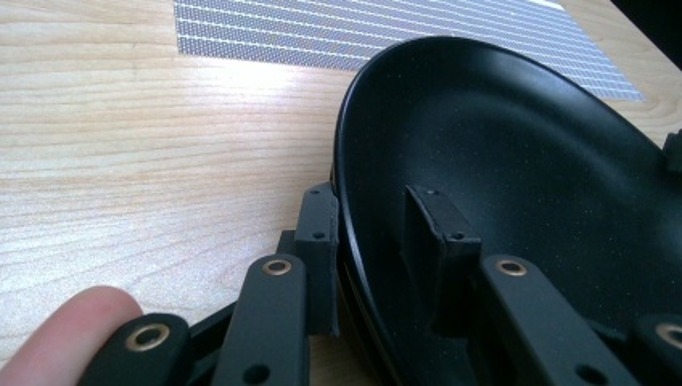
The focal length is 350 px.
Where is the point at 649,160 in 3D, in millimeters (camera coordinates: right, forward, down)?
(172, 193, -19)

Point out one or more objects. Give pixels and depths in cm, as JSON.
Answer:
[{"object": "dish", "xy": [521, 161], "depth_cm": 19.5}]

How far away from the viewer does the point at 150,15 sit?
174 mm

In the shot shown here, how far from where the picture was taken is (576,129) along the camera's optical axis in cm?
20.3

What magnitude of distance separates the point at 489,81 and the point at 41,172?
0.688 ft

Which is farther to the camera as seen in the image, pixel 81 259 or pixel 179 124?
pixel 179 124

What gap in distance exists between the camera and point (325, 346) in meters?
0.124

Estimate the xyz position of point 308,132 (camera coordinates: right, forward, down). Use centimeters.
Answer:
(-1.6, 17.2, -3.0)

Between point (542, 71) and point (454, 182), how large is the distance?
9.1cm

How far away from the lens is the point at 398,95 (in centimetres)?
16.4

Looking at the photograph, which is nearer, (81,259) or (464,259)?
(464,259)

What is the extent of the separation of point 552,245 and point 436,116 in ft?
0.289

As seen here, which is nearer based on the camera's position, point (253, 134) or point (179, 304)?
point (179, 304)

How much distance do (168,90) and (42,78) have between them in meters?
0.044

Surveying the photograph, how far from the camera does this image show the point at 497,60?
19.4 centimetres

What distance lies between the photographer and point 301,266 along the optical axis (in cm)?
7.0

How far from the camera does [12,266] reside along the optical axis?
103 millimetres

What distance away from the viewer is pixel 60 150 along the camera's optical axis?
0.409 feet
